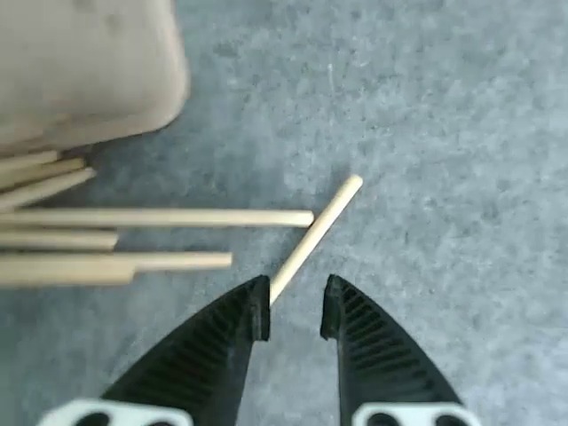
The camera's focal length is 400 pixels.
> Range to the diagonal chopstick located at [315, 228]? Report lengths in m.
Close to 0.159m.
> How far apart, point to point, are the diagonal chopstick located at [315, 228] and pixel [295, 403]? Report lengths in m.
That's roughly 0.077m.
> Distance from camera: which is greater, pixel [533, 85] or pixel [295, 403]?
My answer is pixel [295, 403].
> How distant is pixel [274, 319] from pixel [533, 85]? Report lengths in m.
Around 0.135m.
